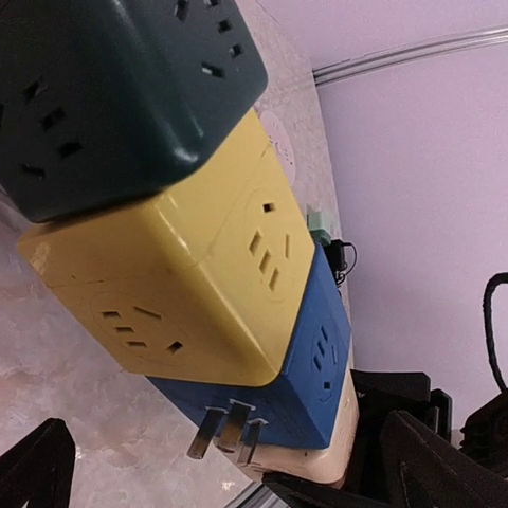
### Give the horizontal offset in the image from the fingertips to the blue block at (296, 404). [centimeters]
2.2 cm right

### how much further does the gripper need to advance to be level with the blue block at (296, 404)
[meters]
0.015 m

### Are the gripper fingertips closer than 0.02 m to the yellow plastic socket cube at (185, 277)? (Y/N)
N

